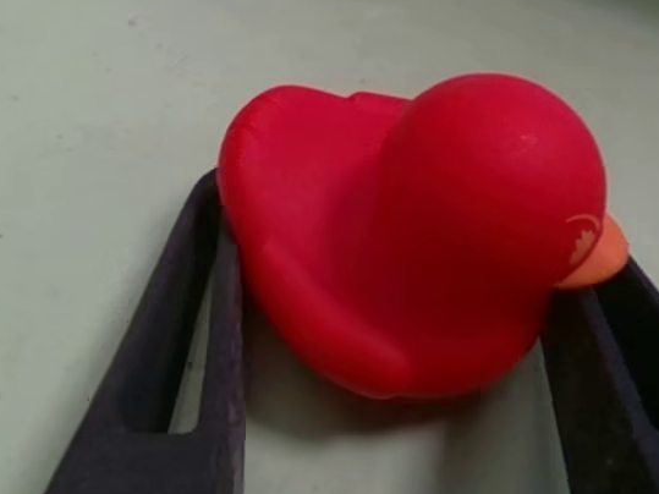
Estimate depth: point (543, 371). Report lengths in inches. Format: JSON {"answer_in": 5}
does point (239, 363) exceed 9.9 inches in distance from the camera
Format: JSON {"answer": false}
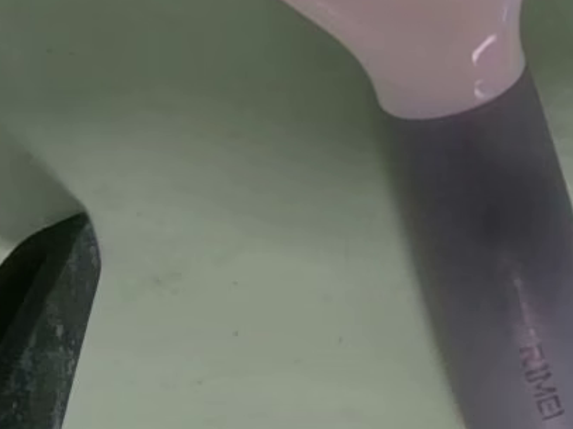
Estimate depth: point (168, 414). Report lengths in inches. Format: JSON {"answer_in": 6}
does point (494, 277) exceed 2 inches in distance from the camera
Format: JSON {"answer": true}
